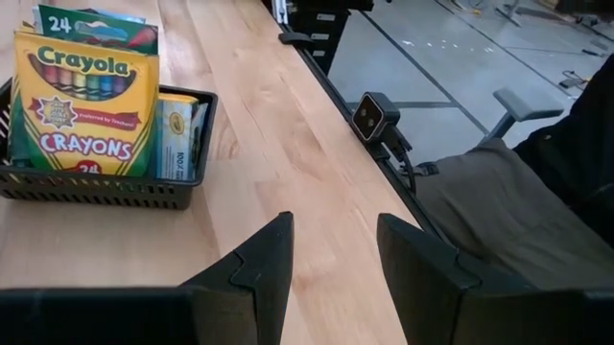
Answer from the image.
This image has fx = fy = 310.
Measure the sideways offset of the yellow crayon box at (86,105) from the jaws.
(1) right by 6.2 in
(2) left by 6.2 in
(2) left by 6.2 in
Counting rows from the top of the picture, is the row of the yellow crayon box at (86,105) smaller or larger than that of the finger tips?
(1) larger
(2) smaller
(2) smaller
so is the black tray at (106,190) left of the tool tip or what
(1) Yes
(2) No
(1) Yes
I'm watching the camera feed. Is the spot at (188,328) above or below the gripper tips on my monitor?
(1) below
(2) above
(1) below
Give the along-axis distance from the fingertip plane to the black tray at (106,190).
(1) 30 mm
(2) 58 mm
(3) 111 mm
(3) 111 mm
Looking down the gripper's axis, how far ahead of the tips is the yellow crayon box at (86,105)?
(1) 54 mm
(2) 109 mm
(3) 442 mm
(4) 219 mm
(2) 109 mm
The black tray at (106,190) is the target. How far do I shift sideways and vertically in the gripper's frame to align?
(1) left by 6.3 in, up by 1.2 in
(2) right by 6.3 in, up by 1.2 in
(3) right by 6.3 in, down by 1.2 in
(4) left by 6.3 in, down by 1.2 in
(4) left by 6.3 in, down by 1.2 in
